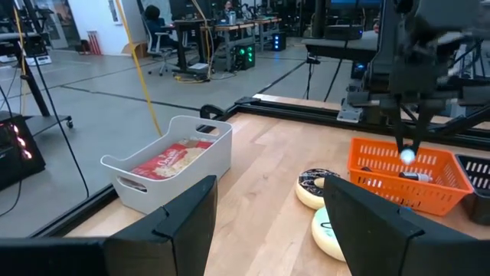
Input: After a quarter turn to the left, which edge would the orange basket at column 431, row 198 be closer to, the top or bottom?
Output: top
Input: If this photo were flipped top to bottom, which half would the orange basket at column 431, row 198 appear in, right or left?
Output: right
